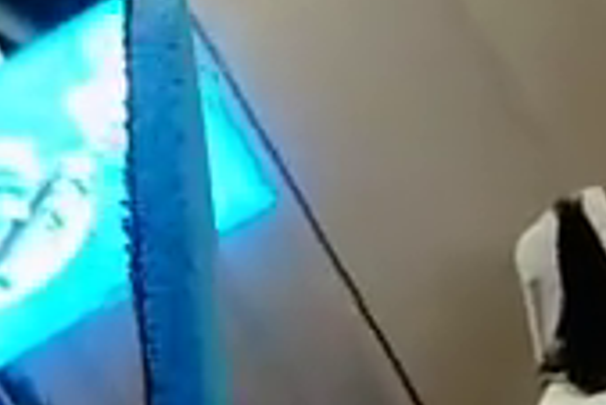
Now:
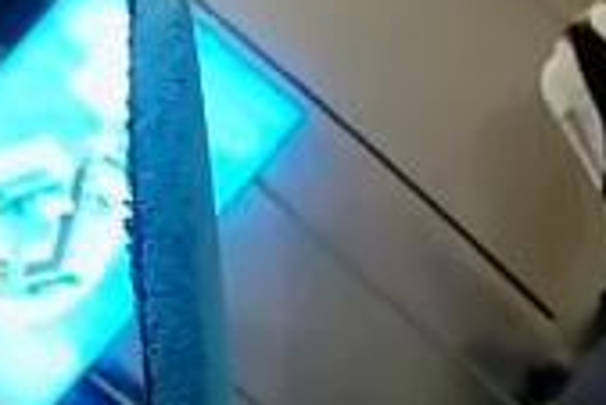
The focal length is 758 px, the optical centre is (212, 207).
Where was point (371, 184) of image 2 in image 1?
[322, 286]
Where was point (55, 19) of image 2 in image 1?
[75, 28]
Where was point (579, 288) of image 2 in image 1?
out of view
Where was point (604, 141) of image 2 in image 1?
[558, 320]
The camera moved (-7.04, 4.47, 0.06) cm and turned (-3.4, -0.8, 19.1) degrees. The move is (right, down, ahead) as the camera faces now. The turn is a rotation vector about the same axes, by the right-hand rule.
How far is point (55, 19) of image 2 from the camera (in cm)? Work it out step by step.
In image 1: (75, 28)
Lens distortion: too large to triangulate
Estimated depth ~ 175.5 cm
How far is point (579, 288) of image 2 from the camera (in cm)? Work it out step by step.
In image 1: out of view, so can't triangulate
Estimated depth ~ 203.4 cm
